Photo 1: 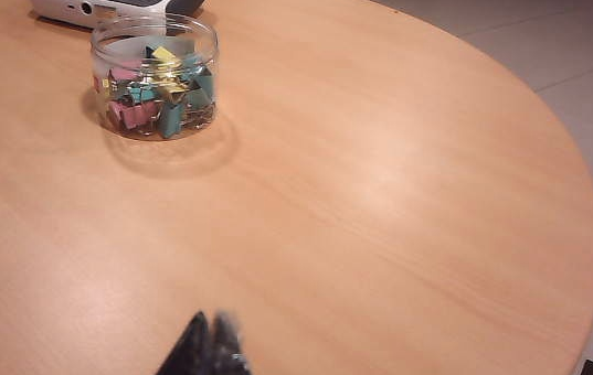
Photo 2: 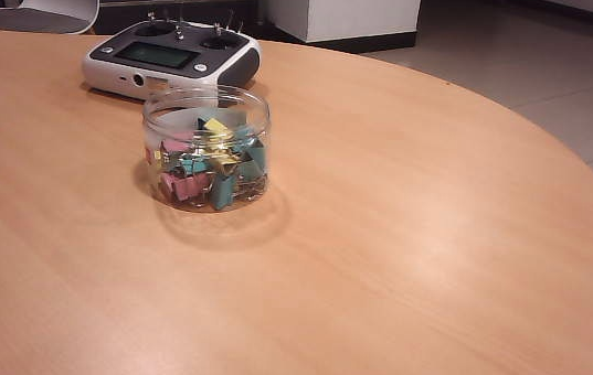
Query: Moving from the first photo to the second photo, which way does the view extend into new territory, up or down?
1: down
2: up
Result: 2
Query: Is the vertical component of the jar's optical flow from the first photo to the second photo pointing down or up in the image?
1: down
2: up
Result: 1
